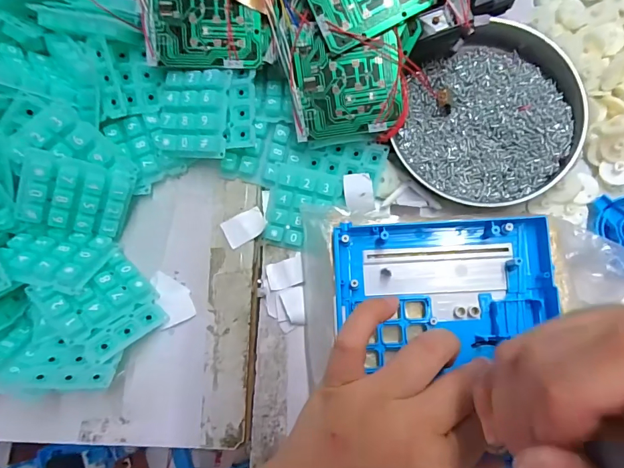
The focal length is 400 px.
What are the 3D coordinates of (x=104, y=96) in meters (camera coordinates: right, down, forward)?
(-0.135, -0.090, 0.283)

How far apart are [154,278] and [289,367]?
113 millimetres

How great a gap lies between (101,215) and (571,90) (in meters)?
0.338

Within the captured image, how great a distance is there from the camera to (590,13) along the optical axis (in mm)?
294

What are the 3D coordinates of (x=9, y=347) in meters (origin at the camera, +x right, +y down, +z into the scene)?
(-0.187, 0.071, 0.266)

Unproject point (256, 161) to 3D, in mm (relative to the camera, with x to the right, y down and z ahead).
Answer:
(-38, -51, 294)

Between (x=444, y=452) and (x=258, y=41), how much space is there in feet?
0.872

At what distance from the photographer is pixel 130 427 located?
0.911 feet

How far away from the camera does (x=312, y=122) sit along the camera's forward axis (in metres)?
0.278

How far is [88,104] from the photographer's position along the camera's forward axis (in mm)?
284

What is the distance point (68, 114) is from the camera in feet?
0.863

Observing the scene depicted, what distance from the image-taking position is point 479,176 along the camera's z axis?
283mm

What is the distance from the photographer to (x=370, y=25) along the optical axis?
256 millimetres

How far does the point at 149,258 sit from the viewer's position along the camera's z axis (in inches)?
11.72

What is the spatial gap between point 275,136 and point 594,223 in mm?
234

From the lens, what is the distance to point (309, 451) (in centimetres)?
19.0

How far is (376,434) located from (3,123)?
27.8 cm

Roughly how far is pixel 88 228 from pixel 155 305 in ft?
0.223

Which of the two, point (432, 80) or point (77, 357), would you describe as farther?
point (432, 80)

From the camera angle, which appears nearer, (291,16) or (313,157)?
(291,16)
